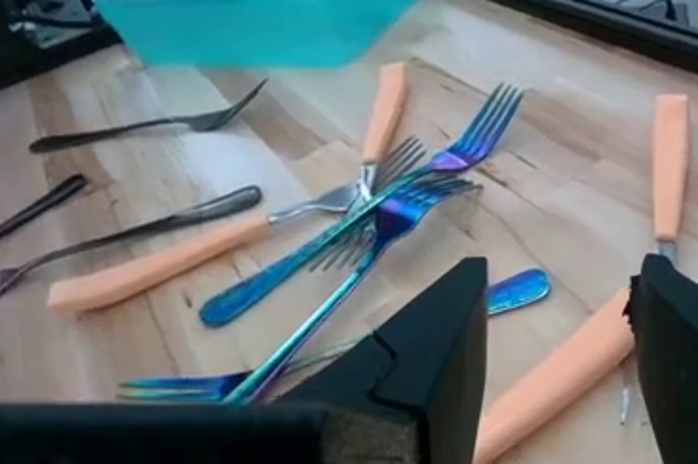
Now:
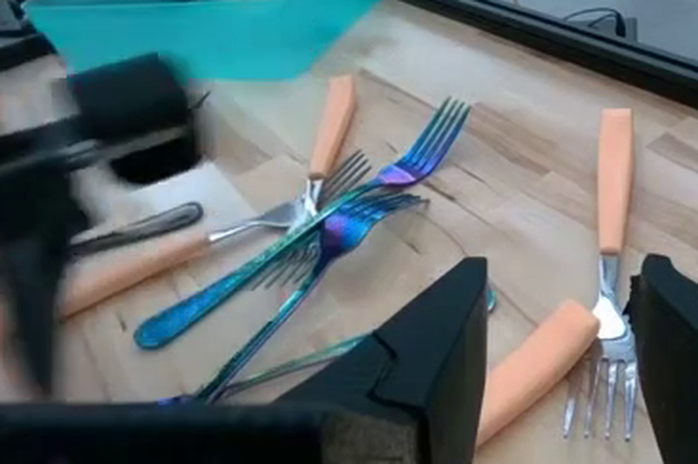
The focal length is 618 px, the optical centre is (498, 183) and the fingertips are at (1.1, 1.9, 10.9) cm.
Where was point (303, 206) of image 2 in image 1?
[358, 191]
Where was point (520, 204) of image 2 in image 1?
[574, 191]
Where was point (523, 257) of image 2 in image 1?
[578, 243]
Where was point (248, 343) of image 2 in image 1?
[308, 323]
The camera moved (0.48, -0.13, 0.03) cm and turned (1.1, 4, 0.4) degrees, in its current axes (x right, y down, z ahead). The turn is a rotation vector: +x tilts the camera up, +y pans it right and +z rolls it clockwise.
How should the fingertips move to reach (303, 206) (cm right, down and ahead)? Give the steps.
Same point in image 1: (358, 191)
Lens distortion: small
Without the rotation = (358, 191) rotated by (-1.1, -4, -0.4) degrees = (312, 204)
Shift in x = 312 - 303 = 9 px, too small to triangulate
Depth by eye: about 34.1 cm
Right of the camera = (x - centre x) * depth / focal length = (303 - 498) * 34.1 / 618 = -10.8 cm
Down from the camera = (y - centre y) * depth / focal length = (206 - 183) * 34.1 / 618 = 1.3 cm
From the fingertips = (right, down, depth) - fingertips = (-10.8, 1.3, 34.1) - (1.1, 1.9, 10.9) = (-11.9, -0.6, 23.2) cm
Between the fingers? no
